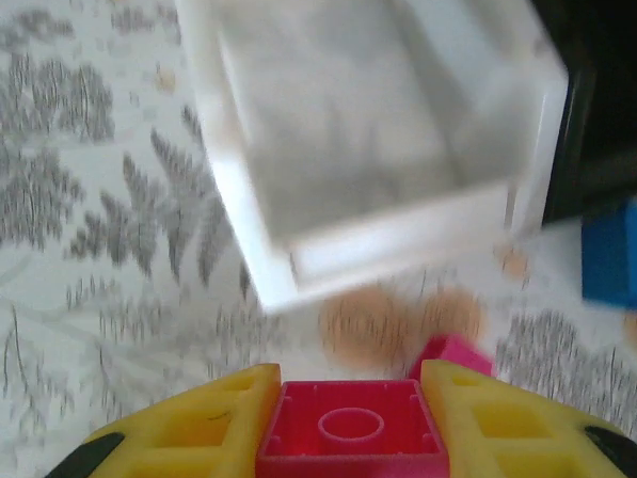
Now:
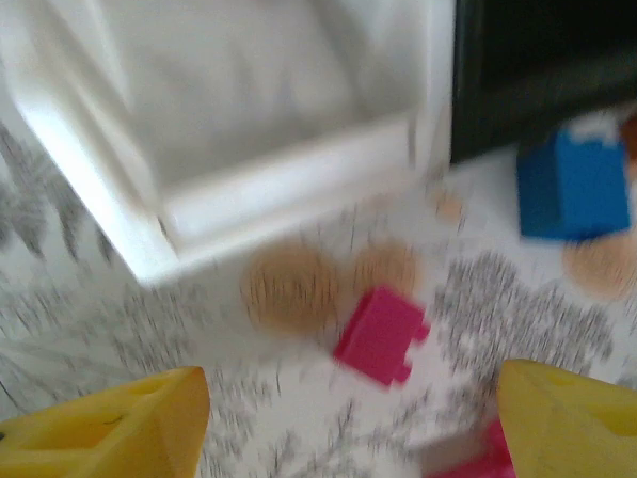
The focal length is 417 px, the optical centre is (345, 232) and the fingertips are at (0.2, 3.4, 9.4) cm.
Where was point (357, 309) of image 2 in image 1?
[424, 351]
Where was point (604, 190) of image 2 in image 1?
out of view
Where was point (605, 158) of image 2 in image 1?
out of view
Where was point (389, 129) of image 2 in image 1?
[493, 192]
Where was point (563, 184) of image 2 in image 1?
[632, 255]
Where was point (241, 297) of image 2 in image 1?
[319, 329]
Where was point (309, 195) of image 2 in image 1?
[411, 246]
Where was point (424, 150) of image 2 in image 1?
[520, 213]
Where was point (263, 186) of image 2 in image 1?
[374, 236]
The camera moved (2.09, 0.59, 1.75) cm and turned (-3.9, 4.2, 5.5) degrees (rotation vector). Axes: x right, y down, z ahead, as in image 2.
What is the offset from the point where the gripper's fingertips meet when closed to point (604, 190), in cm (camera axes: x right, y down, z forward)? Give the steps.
In image 1: out of view, so can't triangulate
Estimated depth ~ 17.0 cm
Right of the camera = (x - centre x) * depth / focal length = (604 - 345) * 17.0 / 417 = 10.6 cm
Down from the camera = (y - centre y) * depth / focal length = (190 - 232) * 17.0 / 417 = -1.7 cm
From the fingertips = (right, down, depth) - fingertips = (10.6, -1.7, 17.0) - (0.2, 3.4, 9.4) = (10.4, -5.1, 7.6) cm
Is that point where the fingertips would close? no
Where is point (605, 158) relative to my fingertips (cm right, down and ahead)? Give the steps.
In image 1: out of view, so can't triangulate
Estimated depth ~ 17.3 cm
Right of the camera = (x - centre x) * depth / focal length = (605 - 345) * 17.3 / 417 = 10.8 cm
Down from the camera = (y - centre y) * depth / focal length = (158 - 232) * 17.3 / 417 = -3.1 cm
From the fingertips = (right, down, depth) - fingertips = (10.8, -3.1, 17.3) - (0.2, 3.4, 9.4) = (10.6, -6.5, 7.9) cm
Is that point where the fingertips would close? no
